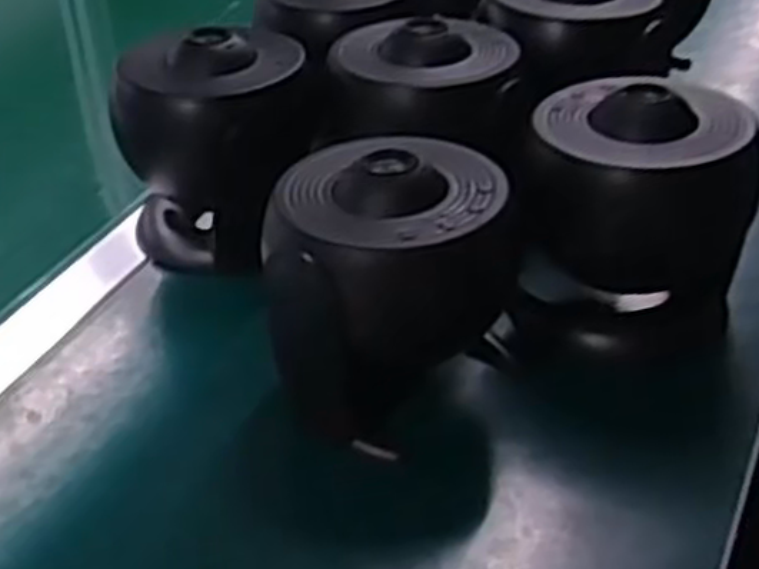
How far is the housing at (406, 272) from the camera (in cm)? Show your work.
Edges: (361, 139), (361, 440)
Real size ≈ 14.1 cm
Apparent size = 440 - 139 = 301 px
Focal length ≈ 1070 px
Distance = focal length * real size / apparent size = 1070 * 14.1 / 301 = 50.1 cm
